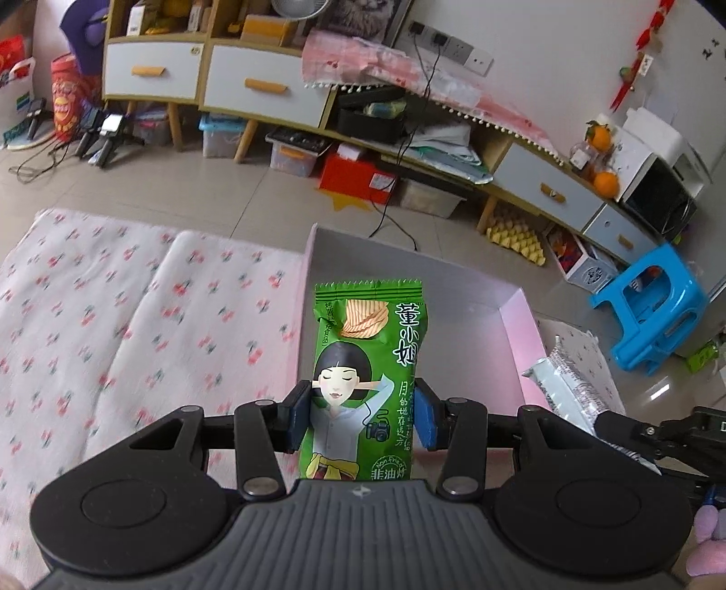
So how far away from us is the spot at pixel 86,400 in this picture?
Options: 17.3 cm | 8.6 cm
17.3 cm
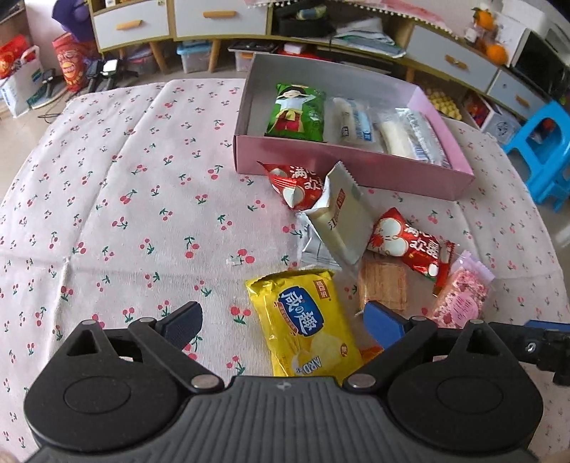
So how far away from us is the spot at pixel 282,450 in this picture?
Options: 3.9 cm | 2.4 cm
3.9 cm
